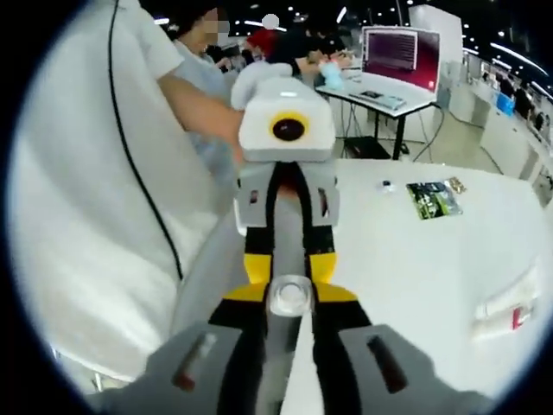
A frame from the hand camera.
Measured from the camera, the dark printed leaflet at pixel (436, 197) is 14 inches away.
Measured from the camera, pixel (207, 233) is 9 inches away.
Measured in 3D, the distance from the dark printed leaflet at pixel (436, 197) to the cap at pixel (289, 296) is 18 inches.
Measured in 3D, the distance from pixel (355, 171) to the bench at pixel (406, 259) is 11 inches.
